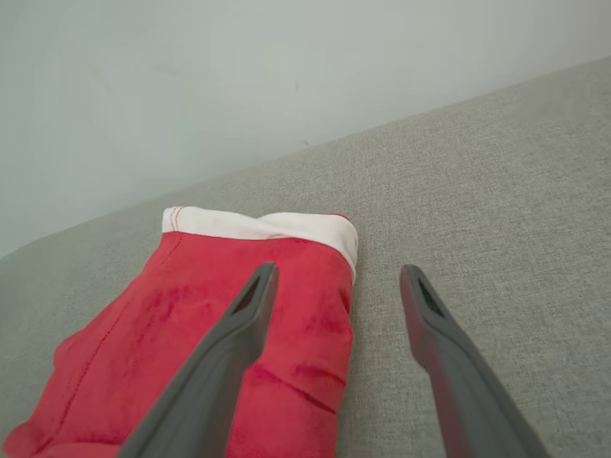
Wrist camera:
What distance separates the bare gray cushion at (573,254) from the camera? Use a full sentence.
In camera coordinates, the bare gray cushion at (573,254) has a depth of 144 mm.
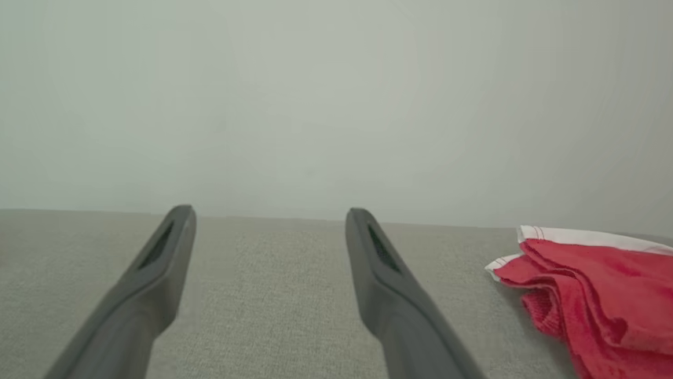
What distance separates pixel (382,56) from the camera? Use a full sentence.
In camera coordinates, pixel (382,56) has a depth of 603 mm.
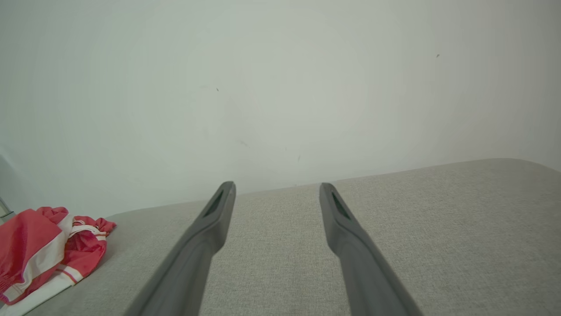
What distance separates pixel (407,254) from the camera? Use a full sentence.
In camera coordinates, pixel (407,254) has a depth of 234 mm.
